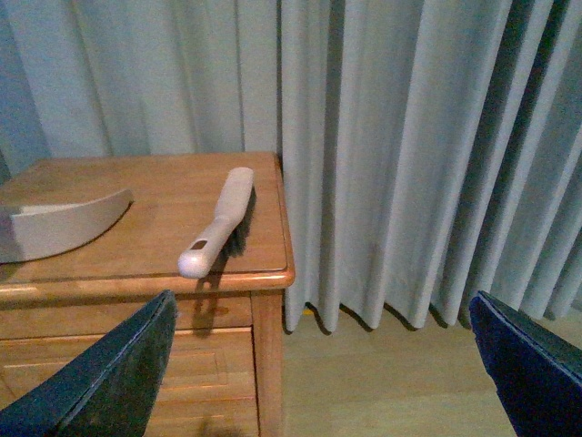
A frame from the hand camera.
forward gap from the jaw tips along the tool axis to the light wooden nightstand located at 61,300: 24.8 centimeters
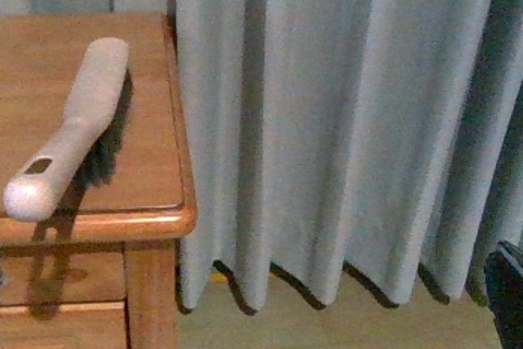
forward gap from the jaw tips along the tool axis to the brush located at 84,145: 23.3 centimeters
